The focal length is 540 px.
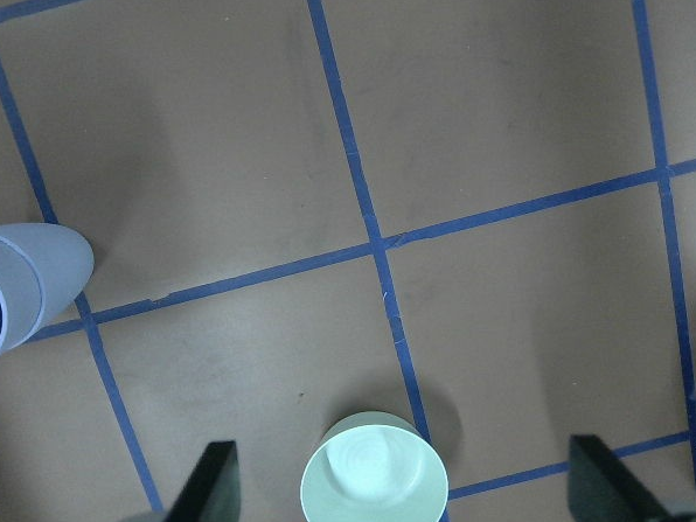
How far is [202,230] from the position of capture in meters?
0.433

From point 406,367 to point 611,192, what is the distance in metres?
0.219

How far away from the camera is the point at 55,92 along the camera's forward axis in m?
0.408

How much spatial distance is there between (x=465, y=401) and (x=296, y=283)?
179mm

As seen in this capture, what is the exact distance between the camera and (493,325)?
45.3 cm

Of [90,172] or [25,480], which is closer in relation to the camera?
[90,172]

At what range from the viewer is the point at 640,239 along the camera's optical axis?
1.440ft

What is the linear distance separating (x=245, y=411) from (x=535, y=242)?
281mm

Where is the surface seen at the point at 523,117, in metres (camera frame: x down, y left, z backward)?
(-0.111, -0.136, -0.417)

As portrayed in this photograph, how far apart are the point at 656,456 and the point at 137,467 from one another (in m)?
0.461

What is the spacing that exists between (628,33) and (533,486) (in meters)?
0.388

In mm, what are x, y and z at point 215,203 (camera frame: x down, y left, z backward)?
(-45, 104, -428)

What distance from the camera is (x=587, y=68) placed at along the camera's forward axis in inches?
16.12

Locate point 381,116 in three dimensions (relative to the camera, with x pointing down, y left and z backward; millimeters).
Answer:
(-111, -26, -415)

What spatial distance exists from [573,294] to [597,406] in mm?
107

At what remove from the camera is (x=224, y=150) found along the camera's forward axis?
0.419 meters

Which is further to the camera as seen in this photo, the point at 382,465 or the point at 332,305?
the point at 382,465

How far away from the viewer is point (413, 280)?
0.444 m

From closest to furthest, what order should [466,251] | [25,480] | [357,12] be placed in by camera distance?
[357,12] → [466,251] → [25,480]

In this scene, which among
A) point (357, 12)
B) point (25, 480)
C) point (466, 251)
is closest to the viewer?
point (357, 12)

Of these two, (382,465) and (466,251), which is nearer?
(466,251)

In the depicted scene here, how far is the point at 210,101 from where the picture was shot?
1.348ft

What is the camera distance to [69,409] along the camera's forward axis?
464mm
